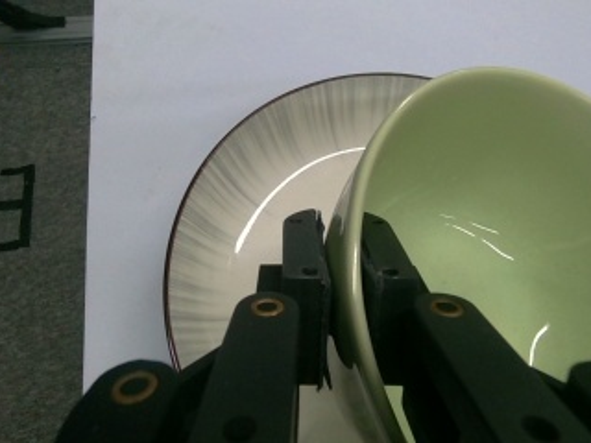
At what distance from the camera does the plate near (252, 194) appear in centimeters? Roughly is fine. Number only.
17

At what distance from the camera does the bowl near (510, 222) appear in centimeters? Roughly is fine. Number only.
14

At what distance from the camera does the surface at (446, 316) appear in centimeters? Roughly is fine. Number only.
7

At what distance from the camera does the surface at (213, 107) appear in centimeters? Roughly is fine. Number only.
20

